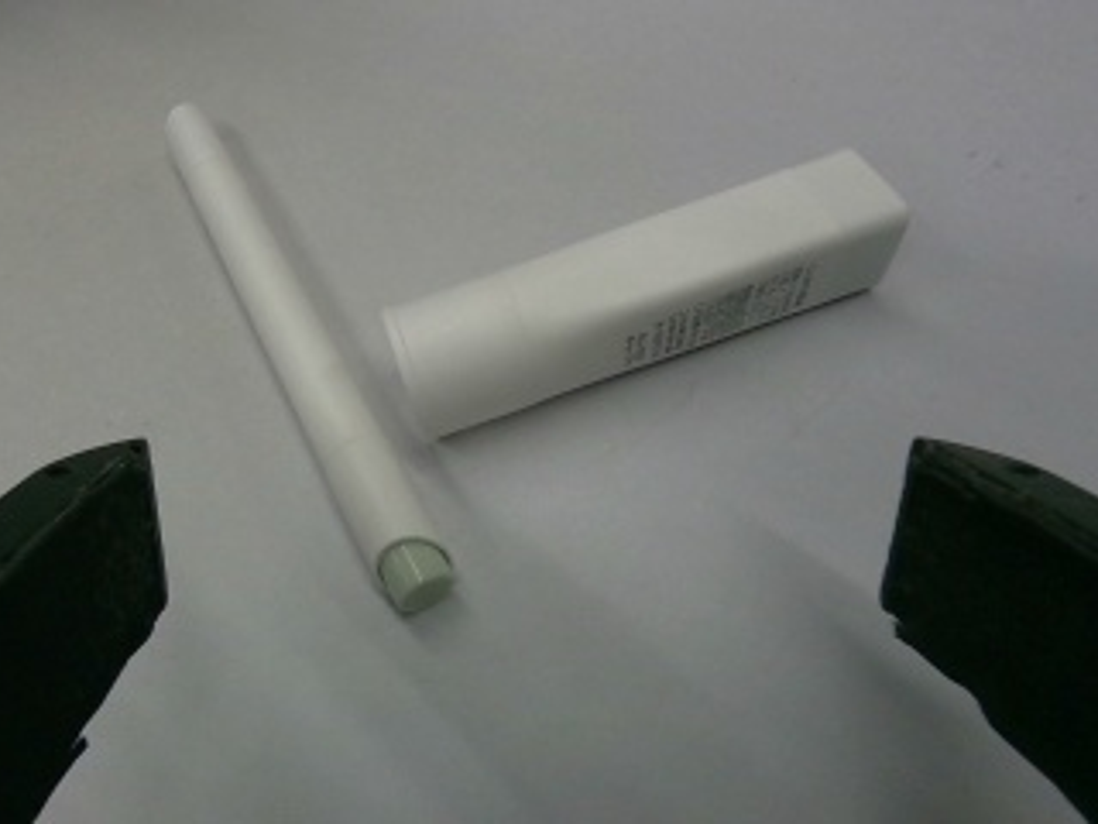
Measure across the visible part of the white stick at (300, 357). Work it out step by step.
Real span ≈ 1.2 cm
Edges: (277, 369), (332, 341)
Apparent span = sqrt((332 - 277)^2 + (369 - 341)^2) = 62 px
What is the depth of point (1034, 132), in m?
0.149
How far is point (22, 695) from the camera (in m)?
0.064
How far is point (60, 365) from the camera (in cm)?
16.5
